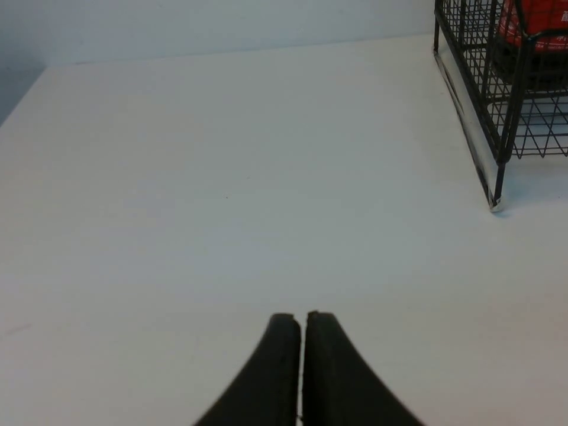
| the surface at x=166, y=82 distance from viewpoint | 508 millimeters |
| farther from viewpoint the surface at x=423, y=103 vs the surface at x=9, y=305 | the surface at x=423, y=103 |
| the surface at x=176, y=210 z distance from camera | 370 millimeters |
